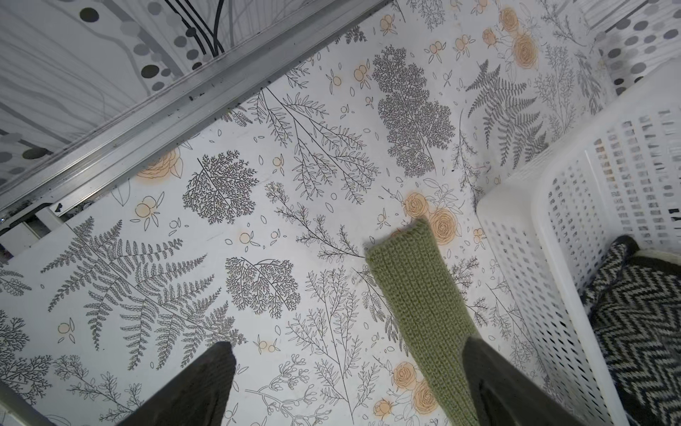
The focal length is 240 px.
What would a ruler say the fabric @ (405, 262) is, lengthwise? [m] Around 0.213 meters
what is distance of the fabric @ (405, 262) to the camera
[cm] Around 25.7 centimeters
